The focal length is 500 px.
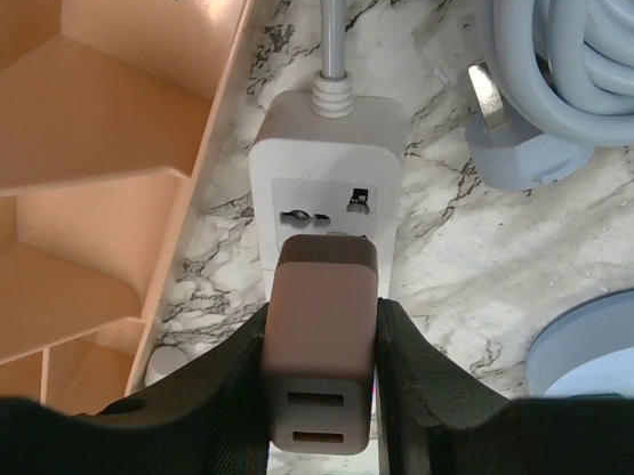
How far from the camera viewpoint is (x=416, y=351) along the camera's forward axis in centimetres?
9.9

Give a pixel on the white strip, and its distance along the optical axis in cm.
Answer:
(326,139), 14.8 cm

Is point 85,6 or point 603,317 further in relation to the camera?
point 603,317

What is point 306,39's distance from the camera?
159 mm

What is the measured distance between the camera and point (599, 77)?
11.3 centimetres

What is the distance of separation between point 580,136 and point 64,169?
0.130m

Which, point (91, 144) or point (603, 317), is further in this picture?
point (603, 317)

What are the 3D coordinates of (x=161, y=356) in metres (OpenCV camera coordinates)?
(-0.086, 0.067, 0.281)

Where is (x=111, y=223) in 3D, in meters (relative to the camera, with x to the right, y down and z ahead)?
(-0.076, -0.005, 0.190)

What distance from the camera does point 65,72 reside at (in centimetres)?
15.6

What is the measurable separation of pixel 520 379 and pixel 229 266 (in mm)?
165

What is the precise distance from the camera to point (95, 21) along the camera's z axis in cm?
16.4

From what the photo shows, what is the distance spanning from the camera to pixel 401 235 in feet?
0.674

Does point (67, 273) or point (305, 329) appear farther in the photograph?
point (67, 273)

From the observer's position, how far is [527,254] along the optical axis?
20.2cm

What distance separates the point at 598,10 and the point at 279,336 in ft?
0.328

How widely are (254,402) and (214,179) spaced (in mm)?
112

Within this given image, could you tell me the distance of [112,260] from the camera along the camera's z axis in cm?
20.3
